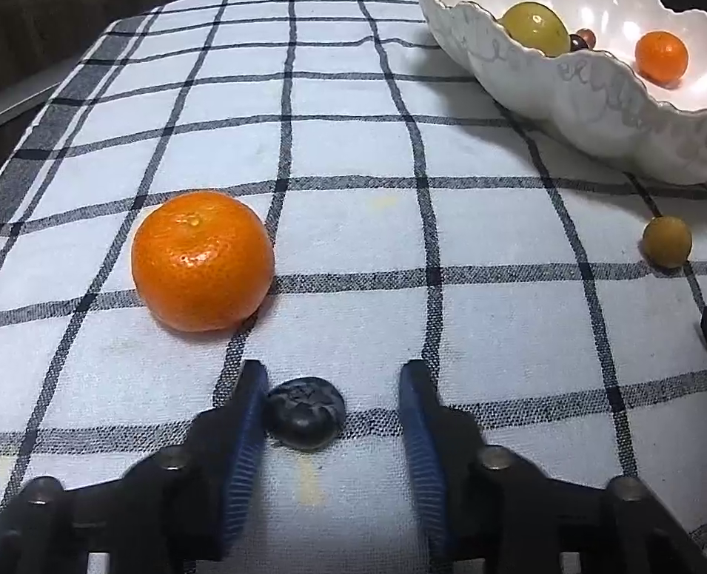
> Give me the depth of the blueberry at <303, 410>. Answer in centimetres.
11.2 cm
> Checking: how far is the point at <215, 311> from my camera right now (centimetres)?
12.4 cm
> For this image, determine the depth of the orange at <202, 261>. Answer in centimetres.
11.9 cm
> How far from the camera would you say the point at <357, 542> is (centimetres)?
10.0 cm
> Need the camera-distance difference: the point at <14, 100> minus the point at <576, 248>. Answer in centimetres.
19.9 cm
> Tell me the distance between the camera and the point at <58, 92>. Answer in centimetres.
22.4 cm
> Range to the point at <641, 126> (centimetres)?
15.2 cm
> What's the distance from my viewpoint to the point at <375, 502> (centimetres)?
10.7 cm
